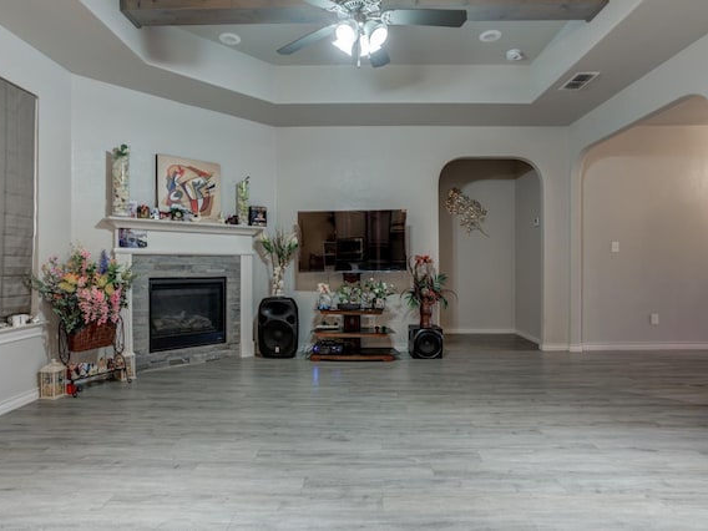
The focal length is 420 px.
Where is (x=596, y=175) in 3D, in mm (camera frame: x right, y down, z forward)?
(2898, -1081, 4996)

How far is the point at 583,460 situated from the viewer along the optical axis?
7.10 ft

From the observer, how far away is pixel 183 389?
11.2 ft

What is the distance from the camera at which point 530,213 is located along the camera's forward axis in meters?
5.63

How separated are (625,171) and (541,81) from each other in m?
1.81

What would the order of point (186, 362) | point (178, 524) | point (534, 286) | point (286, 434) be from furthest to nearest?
point (534, 286) → point (186, 362) → point (286, 434) → point (178, 524)

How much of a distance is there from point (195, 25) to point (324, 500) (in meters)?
3.56

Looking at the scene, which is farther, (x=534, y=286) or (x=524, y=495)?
(x=534, y=286)

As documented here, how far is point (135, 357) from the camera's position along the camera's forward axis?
3887 mm

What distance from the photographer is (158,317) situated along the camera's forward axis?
4.23 m

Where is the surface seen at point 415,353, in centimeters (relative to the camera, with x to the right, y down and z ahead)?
(67, 96, 453)

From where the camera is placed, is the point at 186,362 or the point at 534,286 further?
the point at 534,286

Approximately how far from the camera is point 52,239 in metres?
3.43

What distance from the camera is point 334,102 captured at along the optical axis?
431cm

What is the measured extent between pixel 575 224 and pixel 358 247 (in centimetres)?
259

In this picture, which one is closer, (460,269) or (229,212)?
(229,212)

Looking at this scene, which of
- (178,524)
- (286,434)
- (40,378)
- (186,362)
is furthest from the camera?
(186,362)

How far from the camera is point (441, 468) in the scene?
2.08m

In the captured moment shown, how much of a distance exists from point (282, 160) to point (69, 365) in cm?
303

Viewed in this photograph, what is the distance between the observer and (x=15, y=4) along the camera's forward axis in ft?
8.65

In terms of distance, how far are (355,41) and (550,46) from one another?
2124 mm

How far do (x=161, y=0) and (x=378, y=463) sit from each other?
3.39 m

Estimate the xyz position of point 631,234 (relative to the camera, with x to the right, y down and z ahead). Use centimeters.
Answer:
(330, -36, 498)
